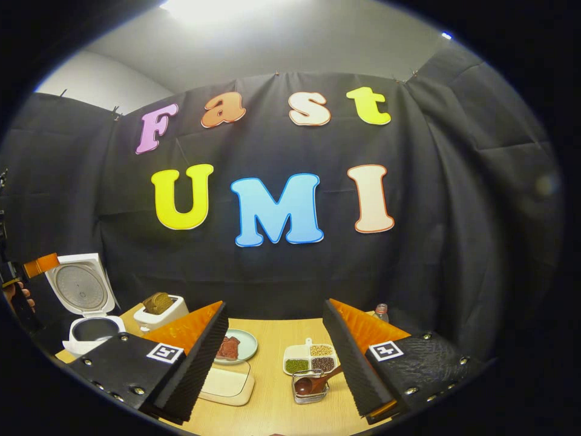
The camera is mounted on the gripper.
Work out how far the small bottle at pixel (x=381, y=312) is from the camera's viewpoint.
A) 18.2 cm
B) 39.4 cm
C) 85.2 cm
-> B)
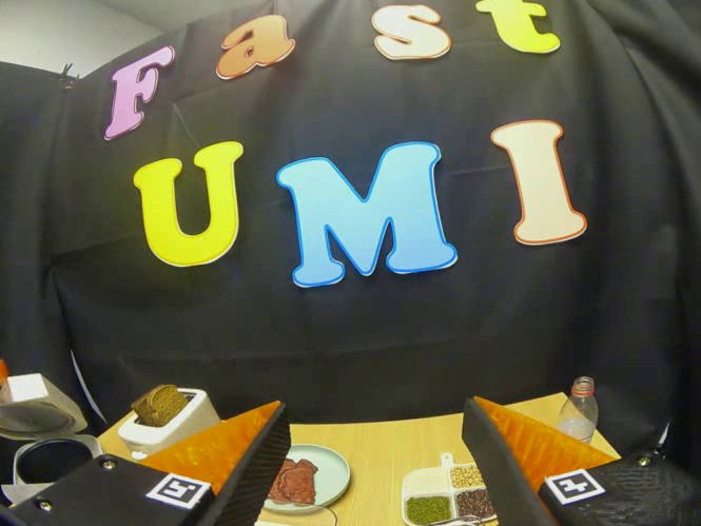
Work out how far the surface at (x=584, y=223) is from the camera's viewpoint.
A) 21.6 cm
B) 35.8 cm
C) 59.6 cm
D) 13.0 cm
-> C)
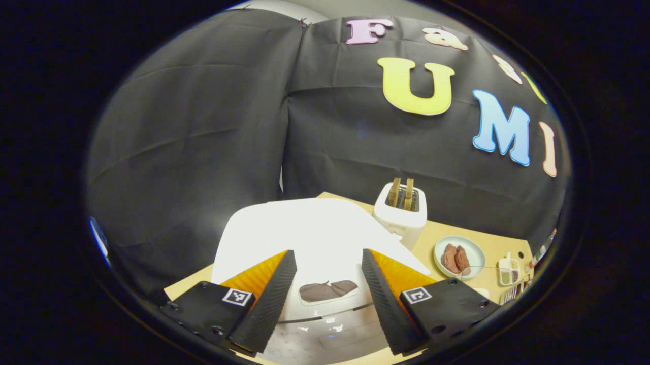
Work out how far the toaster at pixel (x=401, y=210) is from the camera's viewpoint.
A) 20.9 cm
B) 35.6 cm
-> B)
